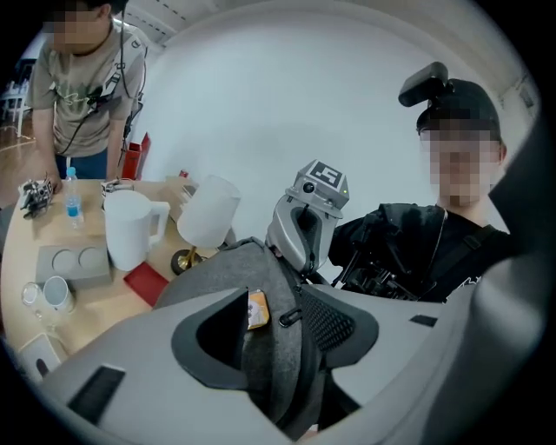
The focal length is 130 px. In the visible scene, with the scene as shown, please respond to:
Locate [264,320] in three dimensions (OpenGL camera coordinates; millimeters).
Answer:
(-10, -97, -106)

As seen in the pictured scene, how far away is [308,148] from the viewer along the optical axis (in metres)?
0.586

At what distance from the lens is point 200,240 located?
12.95 inches

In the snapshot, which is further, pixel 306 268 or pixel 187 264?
pixel 187 264

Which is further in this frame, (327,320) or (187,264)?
(187,264)

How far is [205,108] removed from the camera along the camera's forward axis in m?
0.761

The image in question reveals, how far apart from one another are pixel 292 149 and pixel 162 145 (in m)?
1.239

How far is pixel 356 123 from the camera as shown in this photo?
1.635 ft

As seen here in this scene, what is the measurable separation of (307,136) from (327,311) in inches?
27.77

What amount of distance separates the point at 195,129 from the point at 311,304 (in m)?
1.208

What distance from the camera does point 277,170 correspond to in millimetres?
641

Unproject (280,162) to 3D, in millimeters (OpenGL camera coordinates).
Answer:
(27, 283, -635)

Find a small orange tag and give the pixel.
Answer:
[256,310]

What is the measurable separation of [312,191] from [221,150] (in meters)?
0.771

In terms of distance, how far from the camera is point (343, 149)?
53.8cm

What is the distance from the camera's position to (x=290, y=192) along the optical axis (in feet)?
0.636

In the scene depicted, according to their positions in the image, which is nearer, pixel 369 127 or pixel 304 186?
pixel 304 186

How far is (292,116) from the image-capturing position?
0.592 metres
